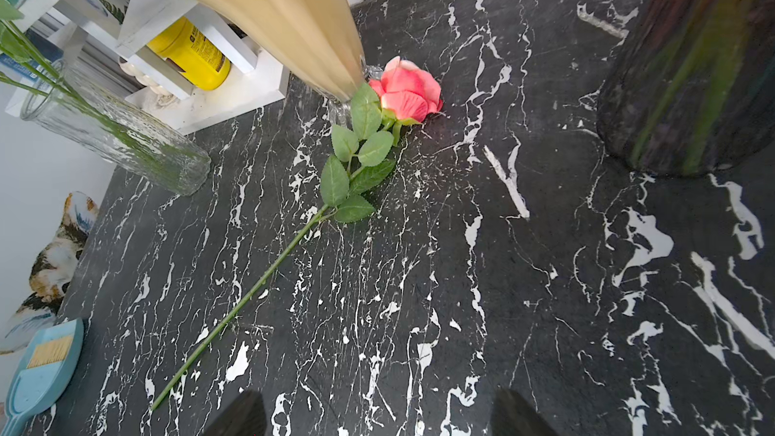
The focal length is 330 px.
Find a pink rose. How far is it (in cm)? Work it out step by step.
Location: (407, 88)
Edges: (384, 69), (429, 113)
Span in pixels = √((429 − 384)² + (113 − 69)²) = 63 px
Actual span ≈ 6.4 cm
Distance = focal length × actual span / span in pixels = 330 × 6.4 / 63 = 33.5 cm
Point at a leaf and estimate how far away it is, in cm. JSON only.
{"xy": [336, 185], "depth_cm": 36.3}
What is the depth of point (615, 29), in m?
0.302
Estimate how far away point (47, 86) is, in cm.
36.4
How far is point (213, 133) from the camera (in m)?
0.551
